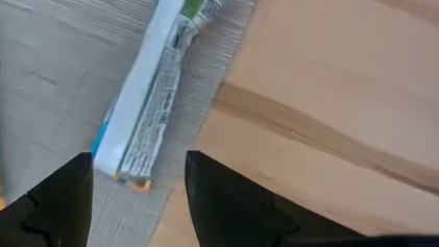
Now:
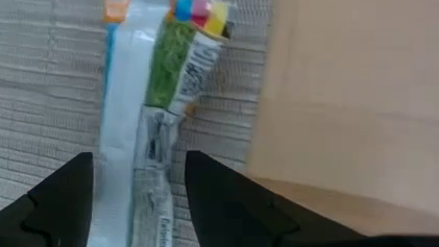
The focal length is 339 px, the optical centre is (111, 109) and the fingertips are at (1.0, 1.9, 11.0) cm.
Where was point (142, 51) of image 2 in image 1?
out of view
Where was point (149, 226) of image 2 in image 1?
[160, 92]
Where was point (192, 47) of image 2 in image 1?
out of view
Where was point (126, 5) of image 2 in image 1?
out of view
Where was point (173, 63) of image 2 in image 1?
out of view
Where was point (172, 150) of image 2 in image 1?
[186, 48]
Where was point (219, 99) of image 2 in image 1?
[220, 30]
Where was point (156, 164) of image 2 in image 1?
[176, 50]
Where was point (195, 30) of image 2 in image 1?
out of view
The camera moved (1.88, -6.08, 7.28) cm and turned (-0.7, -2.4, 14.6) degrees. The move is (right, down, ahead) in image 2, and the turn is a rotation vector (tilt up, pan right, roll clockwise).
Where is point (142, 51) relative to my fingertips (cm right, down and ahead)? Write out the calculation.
In image 1: out of view, so can't triangulate
Depth by eye: about 10.5 cm
Right of the camera = (x - centre x) * depth / focal length = (142 - 111) * 10.5 / 339 = 1.0 cm
Down from the camera = (y - centre y) * depth / focal length = (51 - 109) * 10.5 / 339 = -1.8 cm
Offset = (right, down, depth) - fingertips = (1.0, -1.8, 10.5) - (1.0, 1.9, 11.0) = (0.0, -3.7, -0.5) cm
Between the fingers? no
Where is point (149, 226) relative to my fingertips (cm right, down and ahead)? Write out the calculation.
In image 1: (160, 92)
Lens distortion: small
Corrected for the turn = (160, 92) rotated by (0.7, 2.4, -14.6) degrees = (168, 74)
Parallax in y = 74 - 226 = -152 px
Pixels from centre = 74 - 109 = -35 px
Depth = (focal length * move down - pixels from centre * move ahead) / parallax = (339 * (-6.08) - (-35) * 7.28) / (-152) = (-2061.12 - (-254.8)) / (-152) = -1806.32 / (-152) = 11.9 cm
Right of the camera = (x - centre x) * depth / focal length = (149 - 111) * 11.9 / 339 = 1.3 cm
Down from the camera = (y - centre y) * depth / focal length = (226 - 109) * 11.9 / 339 = 4.1 cm
Offset = (right, down, depth) - fingertips = (1.3, 4.1, 11.9) - (1.0, 1.9, 11.0) = (0.3, 2.2, 0.9) cm
Between the fingers? no
